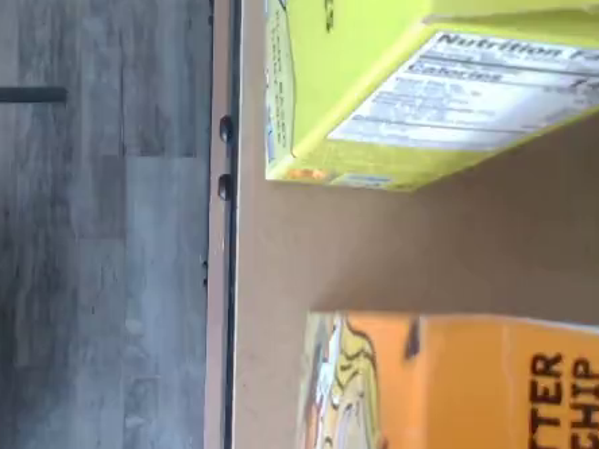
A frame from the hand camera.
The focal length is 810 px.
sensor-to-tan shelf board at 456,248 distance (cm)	26.4
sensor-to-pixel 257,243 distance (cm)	25.6
